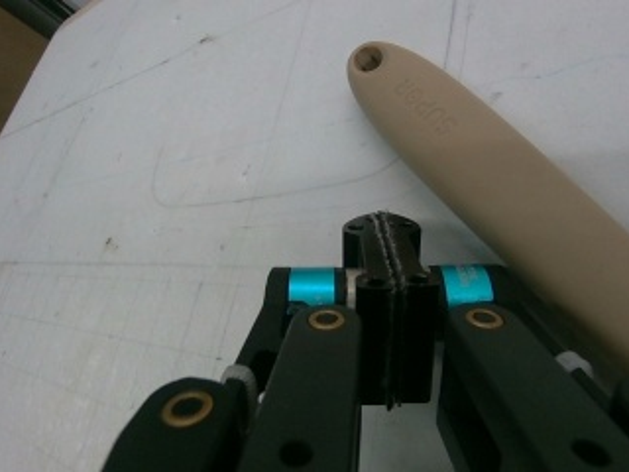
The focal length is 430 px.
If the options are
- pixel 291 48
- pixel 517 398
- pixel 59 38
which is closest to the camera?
pixel 517 398

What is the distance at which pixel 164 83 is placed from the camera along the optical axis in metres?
0.240

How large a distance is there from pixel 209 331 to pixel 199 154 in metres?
0.083

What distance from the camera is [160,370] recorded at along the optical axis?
0.147 metres

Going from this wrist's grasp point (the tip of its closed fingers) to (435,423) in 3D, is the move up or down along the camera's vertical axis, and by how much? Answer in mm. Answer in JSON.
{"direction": "down", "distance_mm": 29}

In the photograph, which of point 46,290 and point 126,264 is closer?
point 126,264

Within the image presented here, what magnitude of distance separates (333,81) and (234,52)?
0.077m

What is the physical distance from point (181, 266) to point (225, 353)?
0.149ft

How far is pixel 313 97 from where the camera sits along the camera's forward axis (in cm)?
15.4

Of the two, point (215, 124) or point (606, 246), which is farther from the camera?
point (215, 124)

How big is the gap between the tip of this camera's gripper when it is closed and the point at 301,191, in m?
0.039

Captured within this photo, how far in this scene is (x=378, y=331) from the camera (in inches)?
2.96

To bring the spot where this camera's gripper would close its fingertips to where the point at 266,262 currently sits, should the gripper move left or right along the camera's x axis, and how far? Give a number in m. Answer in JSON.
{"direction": "left", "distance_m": 0.029}

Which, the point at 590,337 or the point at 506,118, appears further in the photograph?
the point at 506,118

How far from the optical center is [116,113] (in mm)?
266

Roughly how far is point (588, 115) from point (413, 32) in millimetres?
65

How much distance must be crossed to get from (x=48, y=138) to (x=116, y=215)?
174mm

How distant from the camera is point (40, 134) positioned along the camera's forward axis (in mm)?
352

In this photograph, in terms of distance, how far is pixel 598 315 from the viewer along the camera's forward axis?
0.067 meters

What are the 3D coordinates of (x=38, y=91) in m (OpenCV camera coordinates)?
(-0.260, -0.137, 0.413)

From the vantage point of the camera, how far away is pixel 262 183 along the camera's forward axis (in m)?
0.153

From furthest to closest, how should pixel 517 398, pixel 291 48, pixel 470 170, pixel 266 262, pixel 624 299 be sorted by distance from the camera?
pixel 291 48
pixel 266 262
pixel 470 170
pixel 624 299
pixel 517 398

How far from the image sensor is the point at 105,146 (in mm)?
257

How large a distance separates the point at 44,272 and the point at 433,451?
23.3 cm

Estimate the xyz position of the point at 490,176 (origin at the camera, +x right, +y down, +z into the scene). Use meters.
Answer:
(0.040, -0.014, 0.095)

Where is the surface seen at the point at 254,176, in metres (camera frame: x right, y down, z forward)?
(-0.022, -0.022, 0.157)

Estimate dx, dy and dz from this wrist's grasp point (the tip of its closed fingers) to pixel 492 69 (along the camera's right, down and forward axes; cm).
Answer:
(3.4, -5.1, 0.1)
